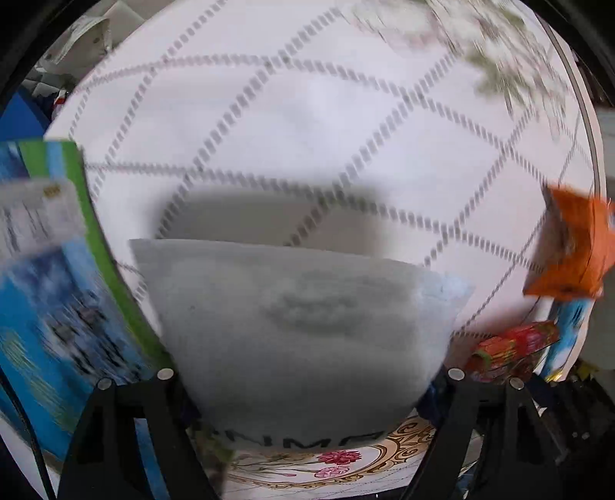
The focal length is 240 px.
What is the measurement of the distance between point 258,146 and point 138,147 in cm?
5.7

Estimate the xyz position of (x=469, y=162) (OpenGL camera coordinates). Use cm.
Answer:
(6.4, 3.9, -7.2)

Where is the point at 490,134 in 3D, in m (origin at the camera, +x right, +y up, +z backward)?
(0.077, 0.054, -0.067)

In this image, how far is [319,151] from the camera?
0.074 metres

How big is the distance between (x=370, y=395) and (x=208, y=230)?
0.270 ft

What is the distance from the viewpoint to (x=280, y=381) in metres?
0.064

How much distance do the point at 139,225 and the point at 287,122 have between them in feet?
0.251

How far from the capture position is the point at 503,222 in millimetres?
79

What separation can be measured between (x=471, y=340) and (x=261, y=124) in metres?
0.142

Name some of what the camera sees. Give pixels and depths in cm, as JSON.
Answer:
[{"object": "white padded pouch", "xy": [300, 319], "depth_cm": 6.6}, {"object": "round table", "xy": [308, 127], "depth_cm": 7.2}]

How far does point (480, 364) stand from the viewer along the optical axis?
10.3 centimetres

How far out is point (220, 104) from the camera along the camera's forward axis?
0.069 meters

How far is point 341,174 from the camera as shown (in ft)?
0.252

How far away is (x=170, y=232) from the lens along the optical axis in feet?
0.278

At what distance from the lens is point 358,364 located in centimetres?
6.4
